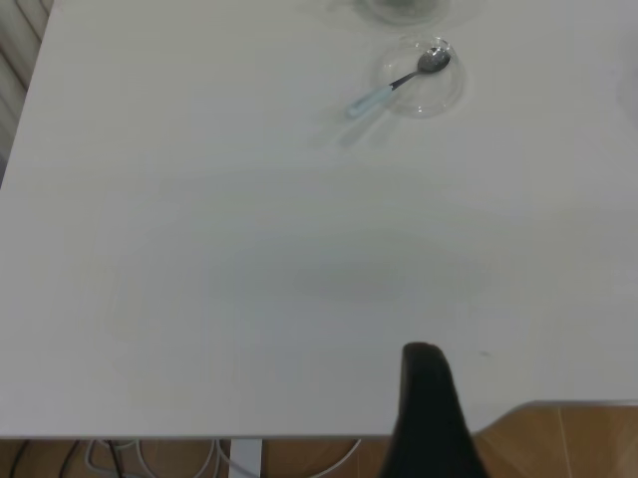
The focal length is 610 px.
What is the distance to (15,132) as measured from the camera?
2.088ft

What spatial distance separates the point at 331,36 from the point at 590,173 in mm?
278

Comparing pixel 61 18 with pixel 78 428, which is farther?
pixel 61 18

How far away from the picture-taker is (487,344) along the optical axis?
47.2cm

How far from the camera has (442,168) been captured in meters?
0.541

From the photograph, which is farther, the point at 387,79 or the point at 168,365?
the point at 387,79

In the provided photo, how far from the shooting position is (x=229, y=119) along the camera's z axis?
57.3 centimetres

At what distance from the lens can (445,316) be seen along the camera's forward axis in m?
0.483

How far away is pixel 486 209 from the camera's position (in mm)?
521

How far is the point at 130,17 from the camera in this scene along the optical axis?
631 mm

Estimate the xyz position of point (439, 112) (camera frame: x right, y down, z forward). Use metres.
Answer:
(0.105, -0.125, 0.567)

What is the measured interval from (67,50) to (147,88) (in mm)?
99

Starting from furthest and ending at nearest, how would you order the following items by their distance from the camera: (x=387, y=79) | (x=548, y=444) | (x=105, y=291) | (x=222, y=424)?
(x=548, y=444), (x=387, y=79), (x=105, y=291), (x=222, y=424)

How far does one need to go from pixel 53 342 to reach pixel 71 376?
0.034m

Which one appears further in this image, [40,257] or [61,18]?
[61,18]

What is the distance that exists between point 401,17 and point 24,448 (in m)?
1.237

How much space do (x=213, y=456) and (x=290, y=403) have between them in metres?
0.921

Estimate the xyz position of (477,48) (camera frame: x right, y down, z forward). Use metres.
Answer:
(0.146, -0.193, 0.597)

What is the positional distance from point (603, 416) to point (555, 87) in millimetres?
927

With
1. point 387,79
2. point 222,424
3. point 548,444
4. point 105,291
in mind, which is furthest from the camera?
point 548,444

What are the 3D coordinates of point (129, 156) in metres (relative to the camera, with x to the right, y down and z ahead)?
(-0.179, -0.082, 0.559)

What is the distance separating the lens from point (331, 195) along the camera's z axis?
0.534 meters

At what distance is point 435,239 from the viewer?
0.512 metres
